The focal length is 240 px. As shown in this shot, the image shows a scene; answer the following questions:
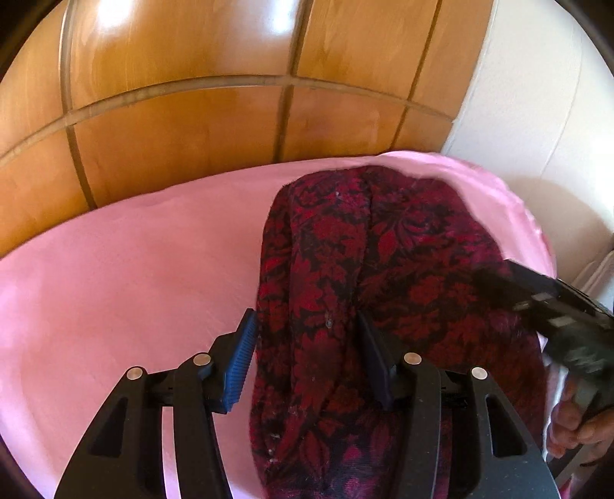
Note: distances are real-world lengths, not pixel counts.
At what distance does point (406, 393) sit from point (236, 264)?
18.5 cm

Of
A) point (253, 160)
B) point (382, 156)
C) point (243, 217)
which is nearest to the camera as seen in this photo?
point (243, 217)

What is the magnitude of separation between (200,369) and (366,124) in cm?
64.0

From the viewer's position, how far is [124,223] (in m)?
0.236

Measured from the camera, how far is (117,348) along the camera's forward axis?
0.436 ft

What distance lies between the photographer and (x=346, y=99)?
1.488ft

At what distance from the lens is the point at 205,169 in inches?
15.81

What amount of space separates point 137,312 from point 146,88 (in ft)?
1.058

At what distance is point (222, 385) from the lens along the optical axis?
0.068 m

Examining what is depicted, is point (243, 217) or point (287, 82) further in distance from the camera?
point (287, 82)

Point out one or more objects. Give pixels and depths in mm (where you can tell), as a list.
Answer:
- pink sheet (134, 276): 183 mm
- dark red floral garment (368, 276)

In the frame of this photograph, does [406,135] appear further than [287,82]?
Yes

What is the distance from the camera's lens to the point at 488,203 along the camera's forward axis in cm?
46.7

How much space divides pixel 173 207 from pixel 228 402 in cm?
27.8

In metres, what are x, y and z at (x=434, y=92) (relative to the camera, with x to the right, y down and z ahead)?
(0.436, -0.551, 0.562)

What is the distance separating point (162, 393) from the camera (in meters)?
0.063

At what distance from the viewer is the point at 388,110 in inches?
21.19

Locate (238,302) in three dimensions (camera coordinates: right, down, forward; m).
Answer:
(-0.055, 0.039, 0.188)
